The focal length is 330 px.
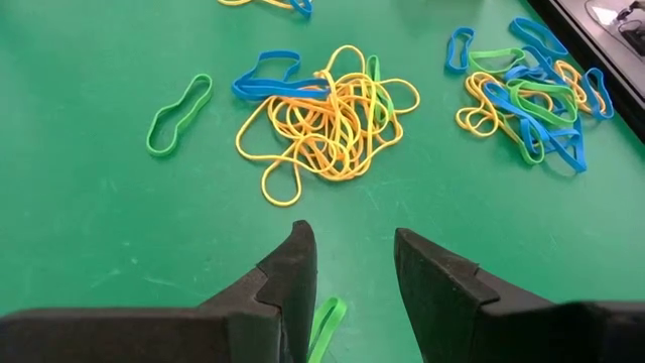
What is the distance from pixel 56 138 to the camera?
215mm

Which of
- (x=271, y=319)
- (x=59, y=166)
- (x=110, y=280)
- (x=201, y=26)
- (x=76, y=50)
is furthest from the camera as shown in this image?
(x=201, y=26)

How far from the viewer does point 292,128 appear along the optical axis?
9.79 inches

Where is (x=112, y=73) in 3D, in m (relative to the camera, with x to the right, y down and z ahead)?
(-0.167, -0.085, 0.251)

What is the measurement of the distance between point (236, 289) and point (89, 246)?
0.560ft

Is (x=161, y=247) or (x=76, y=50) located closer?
(x=161, y=247)

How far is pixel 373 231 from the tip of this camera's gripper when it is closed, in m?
0.117

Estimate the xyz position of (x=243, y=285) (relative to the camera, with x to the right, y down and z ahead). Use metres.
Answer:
(-0.017, 0.020, 0.065)

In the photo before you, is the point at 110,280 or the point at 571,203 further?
the point at 571,203

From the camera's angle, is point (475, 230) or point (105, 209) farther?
point (475, 230)

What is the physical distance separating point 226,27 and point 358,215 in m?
0.215

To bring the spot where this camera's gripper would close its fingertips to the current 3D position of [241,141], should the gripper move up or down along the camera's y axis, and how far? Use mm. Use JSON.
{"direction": "up", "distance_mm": 49}

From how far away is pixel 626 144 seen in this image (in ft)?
1.059

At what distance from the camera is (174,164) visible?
22.1 cm

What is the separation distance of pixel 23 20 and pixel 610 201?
510mm

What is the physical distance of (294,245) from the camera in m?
0.088

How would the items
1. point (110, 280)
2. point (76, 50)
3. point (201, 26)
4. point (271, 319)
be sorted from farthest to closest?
1. point (201, 26)
2. point (76, 50)
3. point (110, 280)
4. point (271, 319)

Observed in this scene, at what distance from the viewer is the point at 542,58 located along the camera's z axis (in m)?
0.348

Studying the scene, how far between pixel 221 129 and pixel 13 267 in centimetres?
14.1

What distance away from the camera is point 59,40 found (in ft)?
0.844

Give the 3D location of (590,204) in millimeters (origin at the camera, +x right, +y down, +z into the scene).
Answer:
(221, 18, 273)

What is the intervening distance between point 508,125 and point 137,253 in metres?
0.306

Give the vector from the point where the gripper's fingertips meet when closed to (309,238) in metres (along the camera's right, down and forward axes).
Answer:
(-0.016, -0.003, -0.016)

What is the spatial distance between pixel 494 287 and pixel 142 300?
0.589 ft

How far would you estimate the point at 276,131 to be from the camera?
9.88 inches

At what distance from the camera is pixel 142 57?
264mm

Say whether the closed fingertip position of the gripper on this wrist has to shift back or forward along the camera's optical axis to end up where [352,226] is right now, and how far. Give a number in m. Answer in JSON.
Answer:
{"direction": "forward", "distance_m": 0.114}
